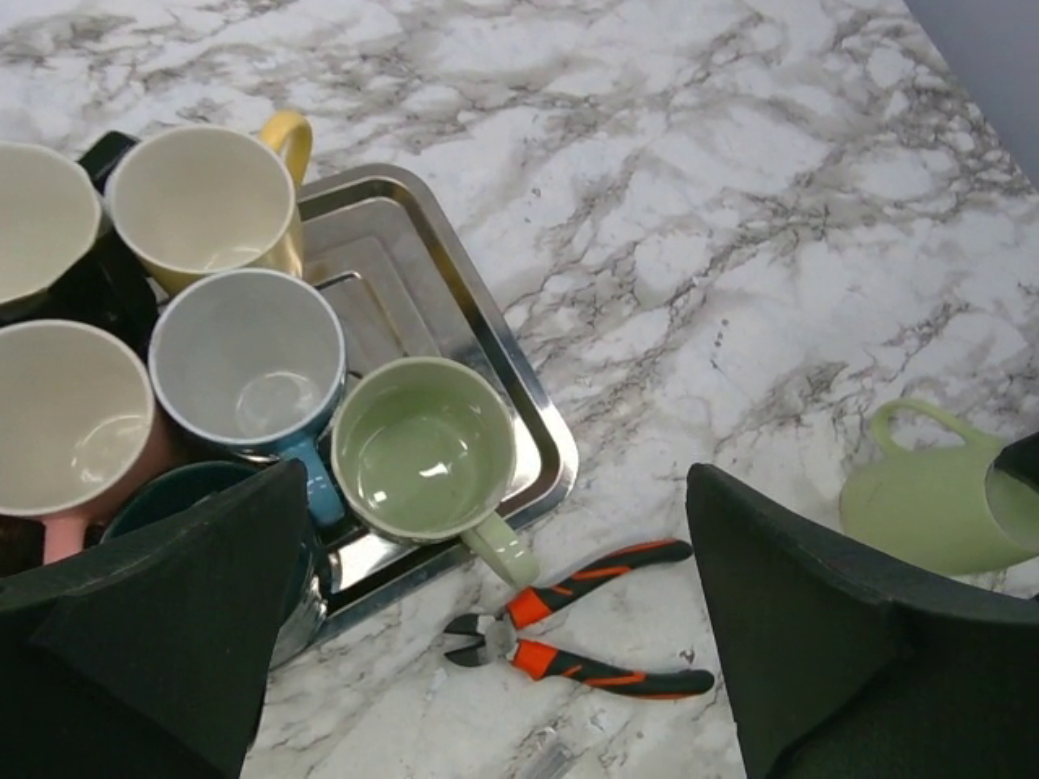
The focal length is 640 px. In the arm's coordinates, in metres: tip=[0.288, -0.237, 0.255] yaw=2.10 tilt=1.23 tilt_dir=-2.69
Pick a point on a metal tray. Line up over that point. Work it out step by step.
Metal tray: at (387, 260)
Spot straight below the gripper: (421, 564)
Offset right in the picture ≈ -0.033 m
Offset up in the picture ≈ 0.194 m
Picture right, in the arm's axes = (cos(yaw), sin(yaw)) = (cos(2.10), sin(2.10)) = (-0.505, 0.863)
Picture up, in the arm's axes = (-sin(yaw), cos(yaw)) = (-0.863, -0.505)
Move = offset right × picture right + offset up × picture up = -0.033 × (-0.505, 0.863) + 0.194 × (-0.863, -0.505) = (-0.151, -0.126) m
Target = tip + move = (0.288, -0.237) + (-0.151, -0.126) = (0.137, -0.363) m
Length of the move = √((-0.151)² + (-0.126)²) = 0.197 m
Lined up to begin with (within 0.02 m)? 0.197 ≥ 0.02, so no
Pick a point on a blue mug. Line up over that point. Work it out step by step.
Blue mug: at (247, 352)
Spot straight below the gripper: (421, 564)
Offset right in the picture ≈ -0.099 m
Offset up in the picture ≈ 0.102 m
Picture right, in the arm's axes = (cos(yaw), sin(yaw)) = (cos(2.10), sin(2.10)) = (-0.505, 0.863)
Picture up, in the arm's axes = (-sin(yaw), cos(yaw)) = (-0.863, -0.505)
Move = offset right × picture right + offset up × picture up = -0.099 × (-0.505, 0.863) + 0.102 × (-0.863, -0.505) = (-0.038, -0.137) m
Target = tip + move = (0.288, -0.237) + (-0.038, -0.137) = (0.250, -0.374) m
Length of the move = √((-0.038)² + (-0.137)²) = 0.142 m
Lined up to begin with (within 0.02 m)? 0.142 ≥ 0.02, so no
